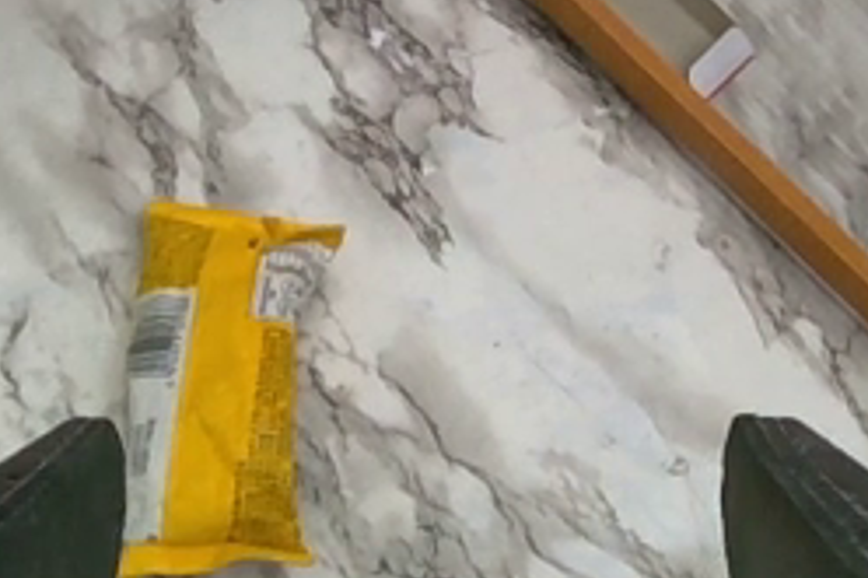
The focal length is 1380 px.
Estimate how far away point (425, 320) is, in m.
0.45
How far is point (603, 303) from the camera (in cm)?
47.2
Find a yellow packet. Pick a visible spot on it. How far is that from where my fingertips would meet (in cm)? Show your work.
Where the fingertips would meet: at (423, 442), depth ≈ 14.9 cm
Yellow packet: at (225, 281), depth ≈ 40.2 cm
Forward = object depth - fingertip depth = 40.2 - 14.9 = 25.3 cm
Right of the fingertips ≈ -6.9 cm
Down from the fingertips ≈ -1.6 cm
Distance = sqrt(forward^2 + right^2 + down^2) = sqrt(25.3^2 + (-6.9)^2 + (-1.6)^2) = 26.3 cm
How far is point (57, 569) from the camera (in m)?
0.12
